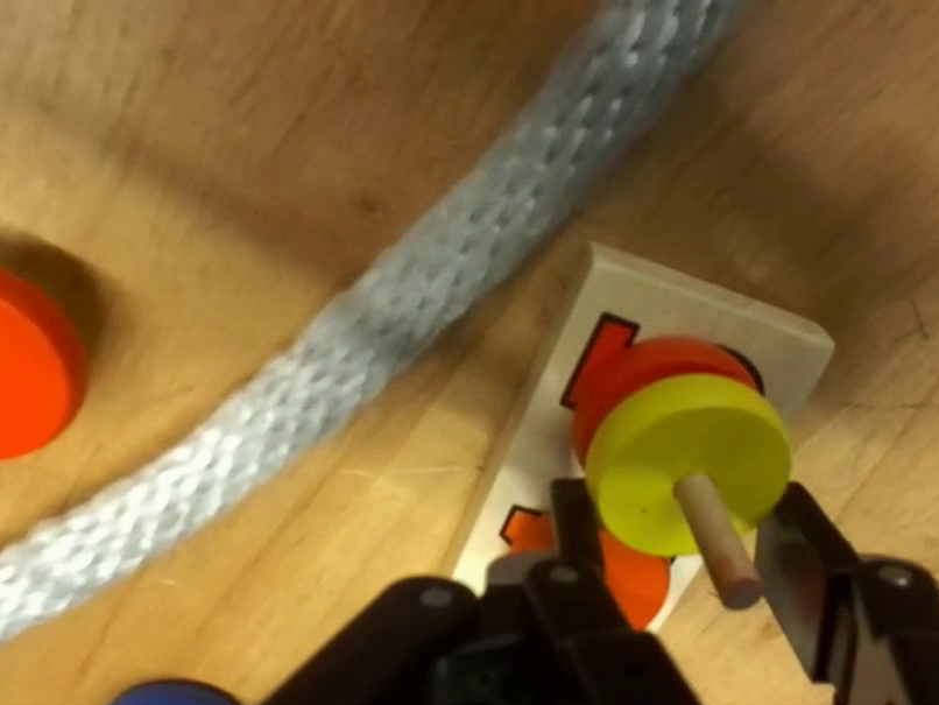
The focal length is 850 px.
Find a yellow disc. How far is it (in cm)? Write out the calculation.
Location: (694, 427)
Endpoints: (595, 501), (781, 423)
Span in the image = sqrt((781 - 595)**2 + (501 - 423)**2) = 202 px
True span ~ 3.5 cm
Distance = focal length * true span / span in the image = 850 * 3.5 / 202 = 14.7 cm
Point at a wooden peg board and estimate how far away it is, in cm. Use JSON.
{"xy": [639, 301], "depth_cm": 16.0}
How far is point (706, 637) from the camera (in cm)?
22.8
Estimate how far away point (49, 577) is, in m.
0.178
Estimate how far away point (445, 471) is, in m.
0.191
